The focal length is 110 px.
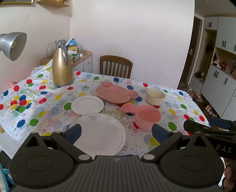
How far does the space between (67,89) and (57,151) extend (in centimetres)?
60.5

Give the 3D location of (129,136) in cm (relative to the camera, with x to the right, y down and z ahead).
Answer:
(5.1, 14.3, 40.3)

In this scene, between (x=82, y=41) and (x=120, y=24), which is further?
(x=82, y=41)

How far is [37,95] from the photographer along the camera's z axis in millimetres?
509

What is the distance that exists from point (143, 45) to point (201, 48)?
2.397 meters

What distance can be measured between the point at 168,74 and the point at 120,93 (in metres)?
1.098

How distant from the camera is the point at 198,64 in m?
2.452

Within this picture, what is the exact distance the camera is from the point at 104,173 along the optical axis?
46 mm

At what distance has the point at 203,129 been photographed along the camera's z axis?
0.108 meters

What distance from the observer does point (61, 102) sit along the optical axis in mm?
502

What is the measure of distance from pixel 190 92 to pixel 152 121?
2.754 metres

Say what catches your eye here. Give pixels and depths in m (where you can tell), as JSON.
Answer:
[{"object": "wooden chair", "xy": [116, 66], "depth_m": 1.440}, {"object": "grey desk lamp", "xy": [13, 44]}, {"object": "pink bear-shaped plate", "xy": [115, 93], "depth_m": 0.632}, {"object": "large white plate", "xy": [100, 131], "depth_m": 0.392}, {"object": "pink eared bowl", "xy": [146, 116], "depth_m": 0.453}, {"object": "cream bowl", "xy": [155, 96]}]

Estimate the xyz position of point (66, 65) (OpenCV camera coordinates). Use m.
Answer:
(-0.301, -0.198, 0.594)

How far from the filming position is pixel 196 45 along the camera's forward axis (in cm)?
232.2

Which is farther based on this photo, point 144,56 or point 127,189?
point 144,56

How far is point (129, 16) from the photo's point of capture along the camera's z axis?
3.534ft

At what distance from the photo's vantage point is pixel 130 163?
0.179ft

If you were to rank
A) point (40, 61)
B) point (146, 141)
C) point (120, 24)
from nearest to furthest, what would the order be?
point (146, 141), point (40, 61), point (120, 24)
